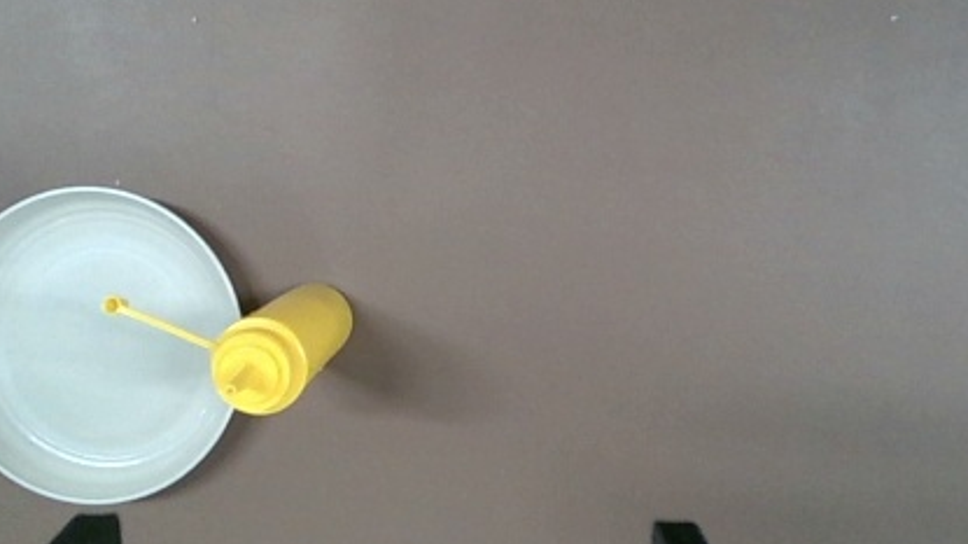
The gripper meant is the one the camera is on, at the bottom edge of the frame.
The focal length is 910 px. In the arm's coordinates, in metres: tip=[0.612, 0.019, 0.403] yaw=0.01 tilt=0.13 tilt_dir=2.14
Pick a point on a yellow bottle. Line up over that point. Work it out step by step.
Yellow bottle: pixel (281, 351)
Where the gripper would land: (475, 304)
Error right in the image ≈ -0.086 m
Error up in the image ≈ -0.006 m
Image right, in the arm's axes = (cos(yaw), sin(yaw)) = (cos(0.01), sin(0.01)) = (1.000, 0.010)
Image up, in the arm's axes = (-sin(yaw), cos(yaw)) = (-0.010, 1.000)
Move = error right * image right + error up * image up = -0.086 * (1.000, 0.010) + (-0.006) * (-0.010, 1.000) = (-0.086, -0.007) m
Target = tip + move = (0.612, 0.019) + (-0.086, -0.007) = (0.526, 0.012) m
Distance to move = sqrt((-0.086)^2 + (-0.007)^2) = 0.086 m
Already lined up (within 0.02 m)? 0.086 >= 0.02, so no
